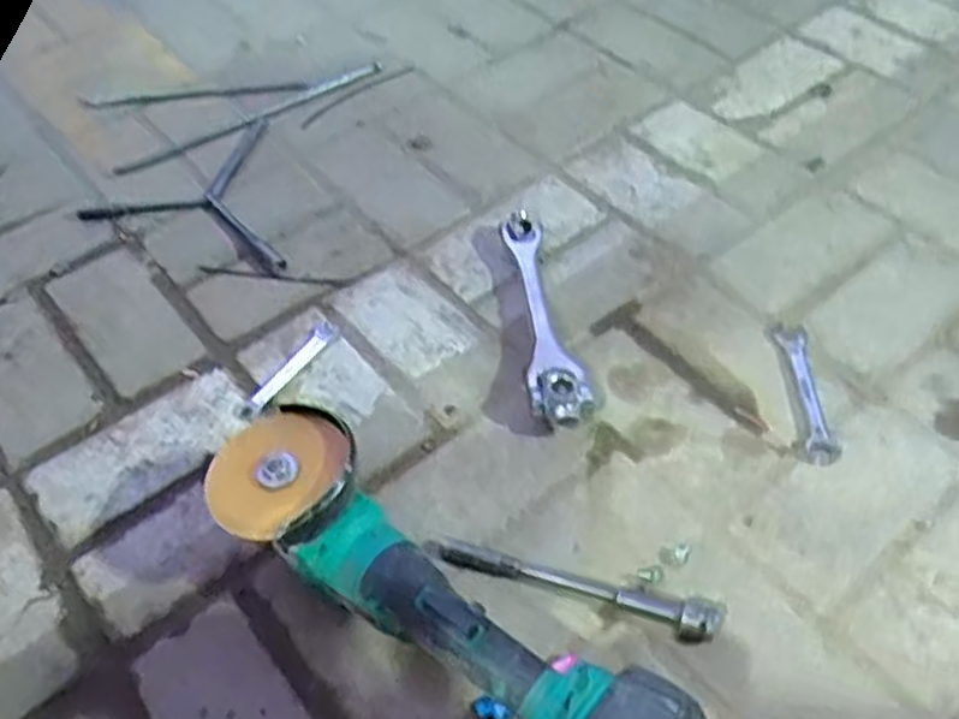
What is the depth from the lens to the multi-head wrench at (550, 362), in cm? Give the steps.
Opposite edges: (505, 220), (574, 426)
True span parallel to the image plane ≈ 19.5 cm
Span in pixels = √((574 - 505)² + (426 - 220)²) = 217 px
Focal length ≈ 870 px
Distance from the camera = focal length × true span / span in pixels = 870 × 19.5 / 217 = 78.2 cm
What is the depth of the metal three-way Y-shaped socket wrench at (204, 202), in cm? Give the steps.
Opposite edges: (77, 211), (286, 269)
True span parallel to the image plane ≈ 23.0 cm
Span in pixels = √((286 - 77)² + (269 - 211)²) = 217 px
Distance from the camera = focal length × true span / span in pixels = 870 × 23.0 / 217 = 92.2 cm
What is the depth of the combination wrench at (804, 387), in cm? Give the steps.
Opposite edges: (781, 324), (823, 465)
True span parallel to the image plane ≈ 12.6 cm
Span in pixels = √((823 - 781)² + (465 - 324)²) = 147 px
Distance from the camera = focal length × true span / span in pixels = 870 × 12.6 / 147 = 74.6 cm
